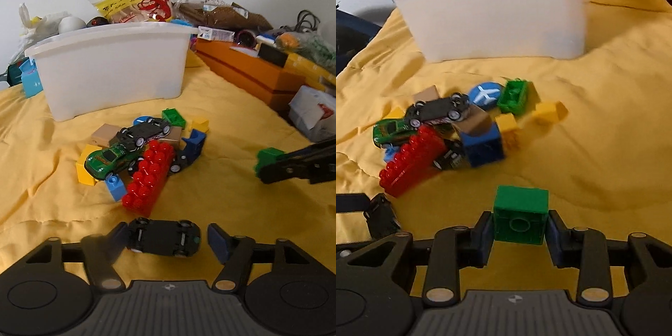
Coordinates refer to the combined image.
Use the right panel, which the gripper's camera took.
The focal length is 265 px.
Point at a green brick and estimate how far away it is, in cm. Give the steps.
Position in the image: (520, 214)
Opposite edges: (517, 243), (522, 187)
Apparent size = √((522 − 517)² + (243 − 187)²) = 56 px
Actual size ≈ 2.9 cm
Distance from the camera = focal length × actual size ÷ apparent size = 265 × 2.9 ÷ 56 = 13.7 cm
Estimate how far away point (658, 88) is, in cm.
24.0
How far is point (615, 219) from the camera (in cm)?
17.7
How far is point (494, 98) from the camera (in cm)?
27.5
